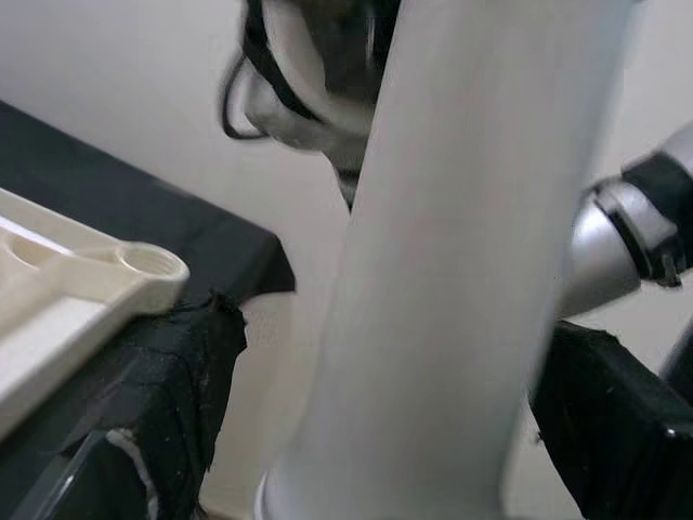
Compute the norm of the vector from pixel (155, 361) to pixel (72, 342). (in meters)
0.242 meters
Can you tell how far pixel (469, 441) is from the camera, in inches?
2.8 inches
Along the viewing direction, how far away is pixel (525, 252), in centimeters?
7.0 centimeters
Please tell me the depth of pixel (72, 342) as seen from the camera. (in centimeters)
26.6 centimeters
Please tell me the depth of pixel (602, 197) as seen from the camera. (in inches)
9.5 inches
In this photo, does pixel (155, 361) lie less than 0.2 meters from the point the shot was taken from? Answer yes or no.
Yes
